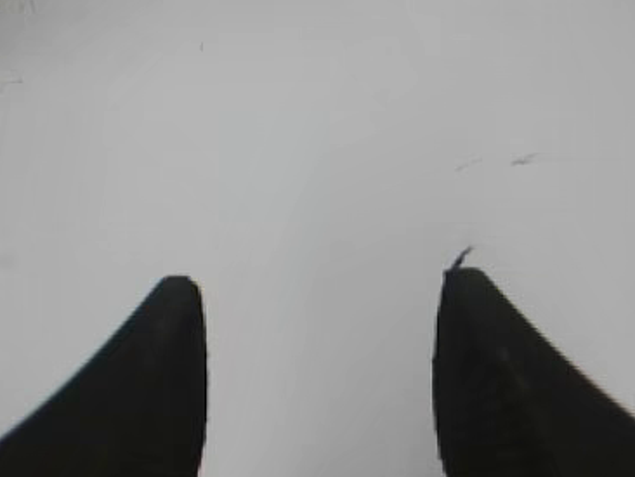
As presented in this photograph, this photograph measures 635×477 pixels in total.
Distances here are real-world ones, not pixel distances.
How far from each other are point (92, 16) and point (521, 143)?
21.9 centimetres

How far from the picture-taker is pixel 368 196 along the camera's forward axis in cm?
37.4

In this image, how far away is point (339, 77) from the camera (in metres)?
0.405

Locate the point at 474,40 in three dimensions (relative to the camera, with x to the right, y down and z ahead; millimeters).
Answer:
(78, -98, 416)

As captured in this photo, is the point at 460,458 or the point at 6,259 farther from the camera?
the point at 6,259

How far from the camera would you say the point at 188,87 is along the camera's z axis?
401 mm

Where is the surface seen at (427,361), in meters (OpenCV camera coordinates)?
(0.043, 0.048, 0.341)

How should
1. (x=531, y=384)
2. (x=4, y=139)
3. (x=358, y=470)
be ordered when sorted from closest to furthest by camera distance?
(x=531, y=384), (x=358, y=470), (x=4, y=139)

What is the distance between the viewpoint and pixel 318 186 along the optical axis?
1.235ft

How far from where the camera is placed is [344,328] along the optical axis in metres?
0.346

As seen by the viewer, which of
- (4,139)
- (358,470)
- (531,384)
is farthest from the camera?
(4,139)

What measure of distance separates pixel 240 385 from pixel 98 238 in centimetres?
8.9

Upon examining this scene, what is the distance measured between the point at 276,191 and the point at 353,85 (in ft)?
0.226

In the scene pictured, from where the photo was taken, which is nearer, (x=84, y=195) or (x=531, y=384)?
(x=531, y=384)

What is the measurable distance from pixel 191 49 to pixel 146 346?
1.098 ft

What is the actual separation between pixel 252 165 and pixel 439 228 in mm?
88

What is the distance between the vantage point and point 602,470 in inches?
2.97

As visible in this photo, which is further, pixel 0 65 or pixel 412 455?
pixel 0 65

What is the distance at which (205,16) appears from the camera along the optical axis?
422 mm

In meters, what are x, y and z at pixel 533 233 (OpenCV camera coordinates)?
(0.093, -0.002, 0.367)

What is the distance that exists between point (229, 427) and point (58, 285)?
0.306ft

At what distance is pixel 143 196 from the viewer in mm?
373

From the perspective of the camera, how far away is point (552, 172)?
38.1 cm
